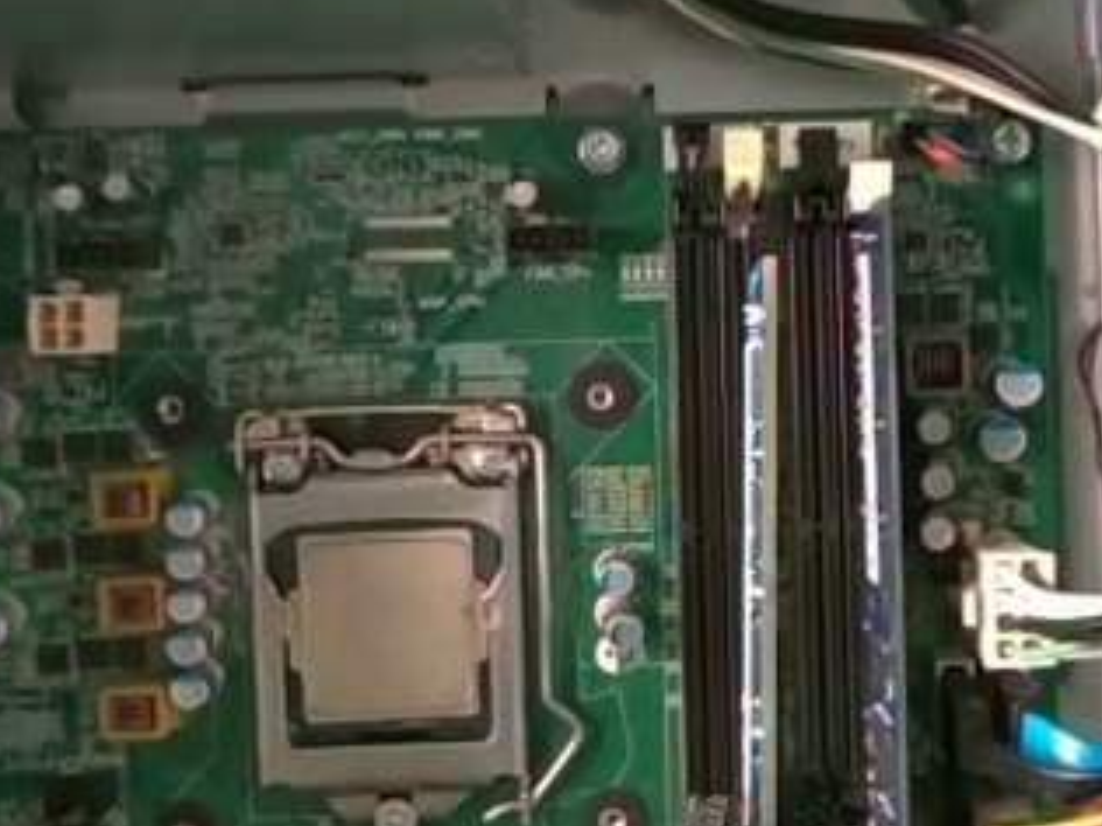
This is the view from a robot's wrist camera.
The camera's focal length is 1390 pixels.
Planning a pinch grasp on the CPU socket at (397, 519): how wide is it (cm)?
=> 4.7 cm or so.
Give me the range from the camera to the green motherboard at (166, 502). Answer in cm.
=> The depth is 24.2 cm.
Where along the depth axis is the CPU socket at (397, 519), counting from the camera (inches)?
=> Maybe 9.5 in.
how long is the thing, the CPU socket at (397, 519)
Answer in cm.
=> About 6.7 cm.
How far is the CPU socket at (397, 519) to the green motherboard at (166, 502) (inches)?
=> Close to 1.6 in.
